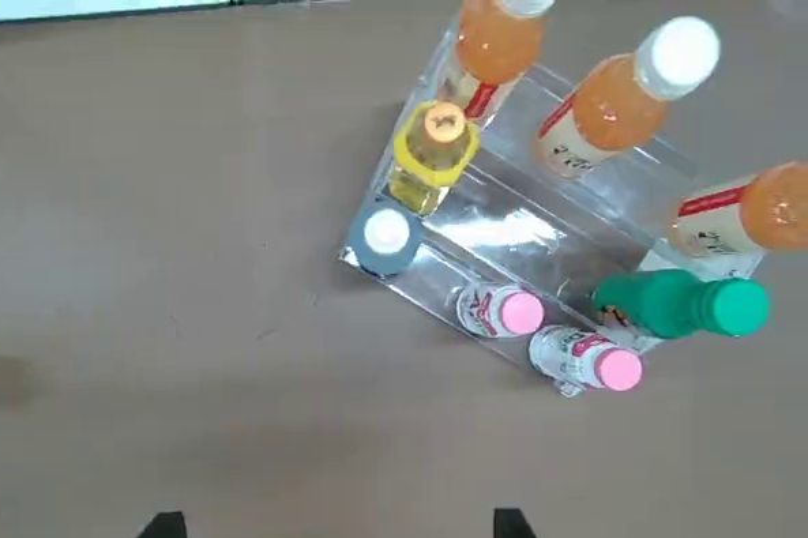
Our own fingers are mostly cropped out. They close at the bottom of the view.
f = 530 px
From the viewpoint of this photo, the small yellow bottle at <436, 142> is 15 inches away.
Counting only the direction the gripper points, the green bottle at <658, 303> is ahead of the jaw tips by 13 inches.
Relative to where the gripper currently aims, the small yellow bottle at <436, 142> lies 2 inches right and 6 inches up.
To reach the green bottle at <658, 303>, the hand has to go right.
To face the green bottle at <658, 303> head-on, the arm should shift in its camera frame up.
